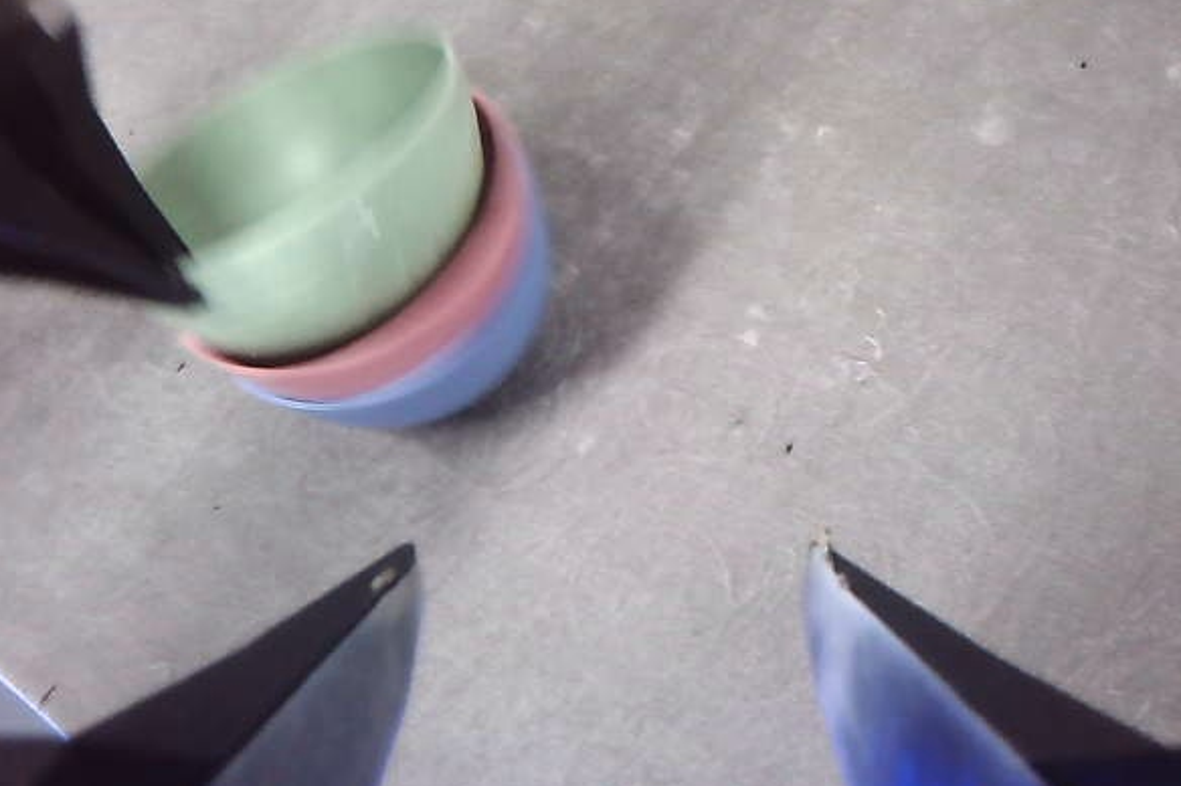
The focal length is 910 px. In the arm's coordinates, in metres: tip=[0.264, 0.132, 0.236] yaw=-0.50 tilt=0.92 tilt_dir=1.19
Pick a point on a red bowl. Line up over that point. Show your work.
Red bowl: pixel (462, 291)
Spot straight below the gripper: (700, 783)
Error right in the picture ≈ -0.065 m
Error up in the picture ≈ 0.131 m
Picture right, in the arm's axes = (cos(yaw), sin(yaw)) = (cos(-0.50), sin(-0.50)) = (0.878, -0.479)
Picture up, in the arm's axes = (-sin(yaw), cos(yaw)) = (0.479, 0.878)
Move = error right * picture right + error up * picture up = -0.065 * (0.878, -0.479) + 0.131 * (0.479, 0.878) = (0.006, 0.146) m
Goal = tip + move = (0.264, 0.132) + (0.006, 0.146) = (0.270, 0.278) m
Length of the move = sqrt(0.006^2 + 0.146^2) = 0.146 m
Lined up before the move (within 0.02 m)? 0.146 >= 0.02, so no
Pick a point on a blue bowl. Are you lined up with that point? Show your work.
Blue bowl: pixel (482, 364)
Spot straight below the gripper: (700, 783)
Error right in the picture ≈ -0.067 m
Error up in the picture ≈ 0.126 m
Picture right, in the arm's axes = (cos(yaw), sin(yaw)) = (cos(-0.50), sin(-0.50)) = (0.878, -0.479)
Picture up, in the arm's axes = (-sin(yaw), cos(yaw)) = (0.479, 0.878)
Move = error right * picture right + error up * picture up = -0.067 * (0.878, -0.479) + 0.126 * (0.479, 0.878) = (0.002, 0.143) m
Goal = tip + move = (0.264, 0.132) + (0.002, 0.143) = (0.266, 0.275) m
Length of the move = sqrt(0.002^2 + 0.143^2) = 0.143 m
Lined up (within 0.02 m)? 0.143 >= 0.02, so no
